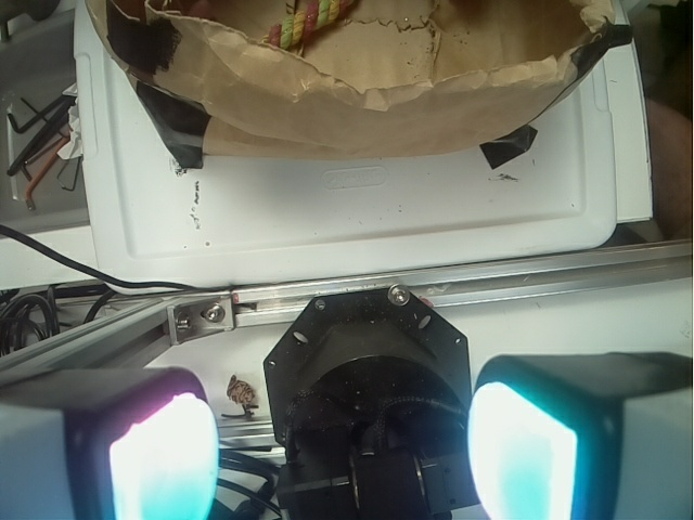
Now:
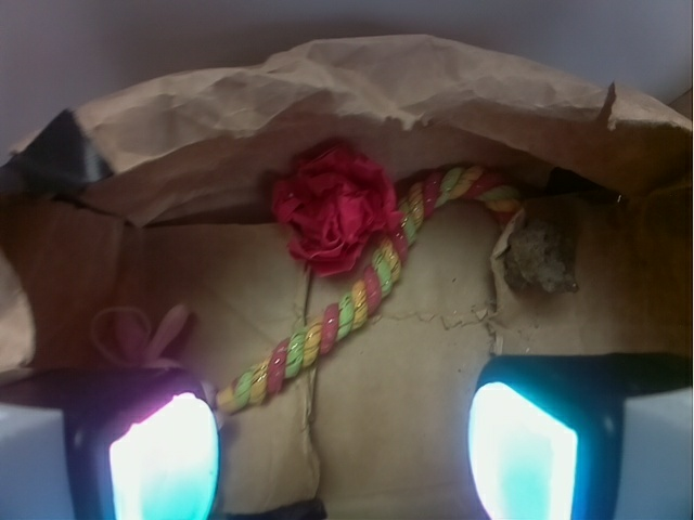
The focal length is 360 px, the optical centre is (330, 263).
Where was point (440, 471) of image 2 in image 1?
[387, 130]
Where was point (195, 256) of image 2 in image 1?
out of view
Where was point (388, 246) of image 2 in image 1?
out of view
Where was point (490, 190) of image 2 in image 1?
out of view
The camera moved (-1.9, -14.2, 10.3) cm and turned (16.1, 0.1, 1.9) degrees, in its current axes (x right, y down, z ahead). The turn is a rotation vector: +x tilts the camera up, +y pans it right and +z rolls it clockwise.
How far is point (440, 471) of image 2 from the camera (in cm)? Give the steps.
Same point in image 1: (387, 130)
Lens distortion: too large to triangulate
Estimated depth: about 19.5 cm
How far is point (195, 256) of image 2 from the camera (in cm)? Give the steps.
Same point in image 1: out of view, so can't triangulate
Estimated depth: about 21.9 cm
